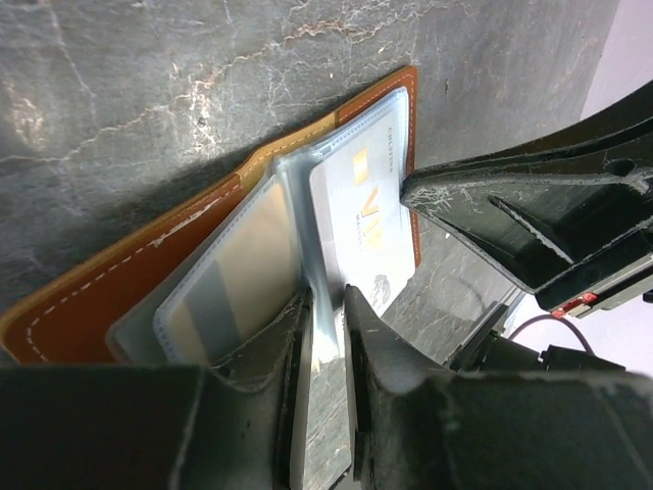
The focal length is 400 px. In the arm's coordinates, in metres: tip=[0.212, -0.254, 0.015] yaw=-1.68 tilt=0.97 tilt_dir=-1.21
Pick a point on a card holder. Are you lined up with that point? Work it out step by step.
Card holder: at (59, 324)
Going straight down, the gripper lands at: (327, 299)
Gap right in the picture ≈ -0.079 m
Gap up in the picture ≈ 0.037 m (measured in the arm's xy plane; from this camera angle, the point appears below the landing spot)
Picture right, in the arm's axes = (cos(yaw), sin(yaw)) = (cos(-1.68), sin(-1.68)) = (-0.109, -0.994)
Picture up, in the arm's axes = (-sin(yaw), cos(yaw)) = (0.994, -0.109)
Move = gap right × picture right + gap up × picture up = -0.079 × (-0.109, -0.994) + 0.037 × (0.994, -0.109) = (0.045, 0.074) m
Goal = tip + move = (0.212, -0.254) + (0.045, 0.074) = (0.257, -0.180) m
Distance to move = √(0.045² + 0.074²) = 0.087 m
Lined up (within 0.02 m)? 0.087 ≥ 0.02, so no
